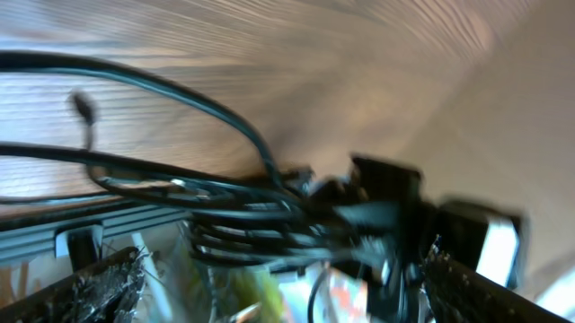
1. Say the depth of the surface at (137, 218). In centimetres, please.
Around 38.0 cm.
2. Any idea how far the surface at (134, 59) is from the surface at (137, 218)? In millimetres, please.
Around 217 mm.
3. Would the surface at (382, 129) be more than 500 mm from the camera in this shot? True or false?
True.
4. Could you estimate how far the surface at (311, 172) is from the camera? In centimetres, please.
Around 61.4 cm.
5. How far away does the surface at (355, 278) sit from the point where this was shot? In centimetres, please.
Around 24.0 cm.
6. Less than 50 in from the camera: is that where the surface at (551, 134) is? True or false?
True.
